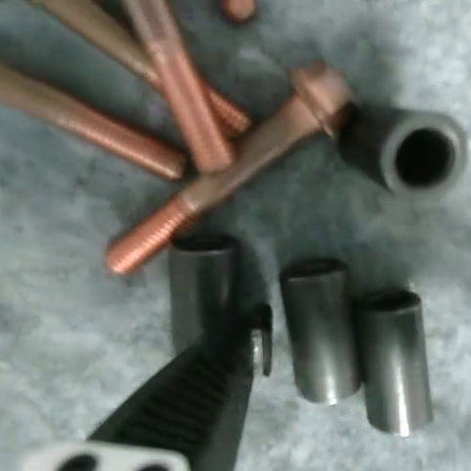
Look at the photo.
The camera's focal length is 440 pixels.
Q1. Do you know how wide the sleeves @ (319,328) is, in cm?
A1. 1.7 centimeters.

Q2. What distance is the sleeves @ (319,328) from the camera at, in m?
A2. 0.111 meters.

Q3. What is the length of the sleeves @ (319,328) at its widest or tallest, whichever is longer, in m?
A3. 0.038 meters.

